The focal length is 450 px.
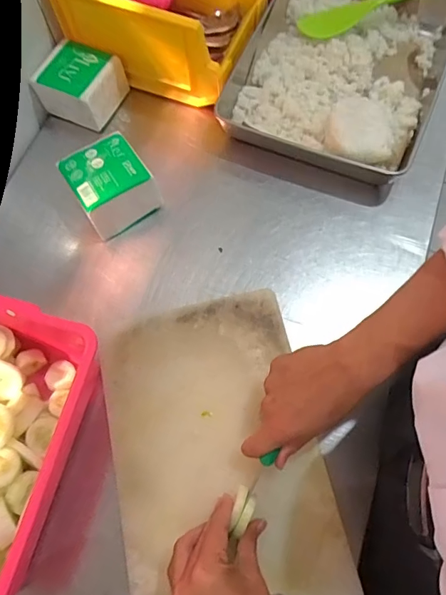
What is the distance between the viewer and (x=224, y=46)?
691 mm

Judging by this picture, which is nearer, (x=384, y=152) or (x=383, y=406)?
(x=383, y=406)

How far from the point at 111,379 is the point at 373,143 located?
45.3 centimetres

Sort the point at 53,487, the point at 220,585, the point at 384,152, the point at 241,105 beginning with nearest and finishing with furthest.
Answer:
the point at 220,585 → the point at 53,487 → the point at 384,152 → the point at 241,105

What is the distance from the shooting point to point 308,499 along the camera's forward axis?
482mm

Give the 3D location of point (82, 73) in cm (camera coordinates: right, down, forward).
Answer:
(-20.5, -32.7, 65.2)

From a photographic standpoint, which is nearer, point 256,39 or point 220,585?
point 220,585

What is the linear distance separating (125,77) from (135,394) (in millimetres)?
490

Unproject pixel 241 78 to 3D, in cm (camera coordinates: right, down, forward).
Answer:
(2.8, -33.8, 69.2)

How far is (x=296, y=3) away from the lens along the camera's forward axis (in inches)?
29.19

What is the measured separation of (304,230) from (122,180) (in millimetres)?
251

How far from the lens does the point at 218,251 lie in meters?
0.607

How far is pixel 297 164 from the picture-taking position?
669mm

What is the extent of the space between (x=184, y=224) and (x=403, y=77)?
16.26 inches

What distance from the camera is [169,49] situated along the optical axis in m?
0.648

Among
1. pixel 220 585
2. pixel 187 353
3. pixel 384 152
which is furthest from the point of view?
pixel 384 152

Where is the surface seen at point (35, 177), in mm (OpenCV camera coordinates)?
(-287, -184, 684)

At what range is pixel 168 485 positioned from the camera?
486 millimetres

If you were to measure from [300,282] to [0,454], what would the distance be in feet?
1.321

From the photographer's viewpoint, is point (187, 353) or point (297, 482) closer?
point (297, 482)

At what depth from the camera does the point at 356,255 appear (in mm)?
599

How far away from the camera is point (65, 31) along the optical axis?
686 millimetres

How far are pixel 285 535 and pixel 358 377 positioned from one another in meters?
0.197
